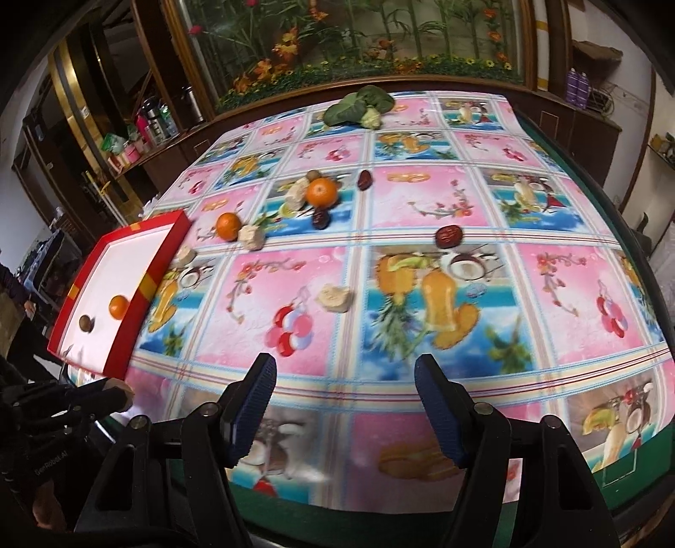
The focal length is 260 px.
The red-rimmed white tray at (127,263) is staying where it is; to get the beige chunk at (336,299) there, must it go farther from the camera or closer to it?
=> farther
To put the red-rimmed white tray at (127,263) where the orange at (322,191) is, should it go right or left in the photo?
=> right
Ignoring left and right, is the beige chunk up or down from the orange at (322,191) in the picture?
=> down
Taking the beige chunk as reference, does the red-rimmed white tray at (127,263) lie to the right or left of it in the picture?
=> left
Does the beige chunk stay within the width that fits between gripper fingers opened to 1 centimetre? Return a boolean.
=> false
